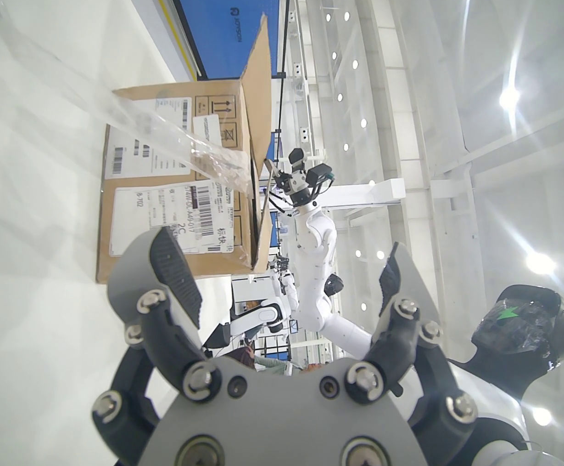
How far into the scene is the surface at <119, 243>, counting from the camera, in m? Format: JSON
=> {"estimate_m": 0.229}
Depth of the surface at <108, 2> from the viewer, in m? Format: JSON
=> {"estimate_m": 0.245}
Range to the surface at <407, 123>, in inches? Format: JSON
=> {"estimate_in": 264.4}
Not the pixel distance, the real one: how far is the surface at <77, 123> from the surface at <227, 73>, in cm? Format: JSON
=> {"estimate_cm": 310.0}
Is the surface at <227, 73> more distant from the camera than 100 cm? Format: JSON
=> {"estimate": true}
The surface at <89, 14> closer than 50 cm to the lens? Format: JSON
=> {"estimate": true}
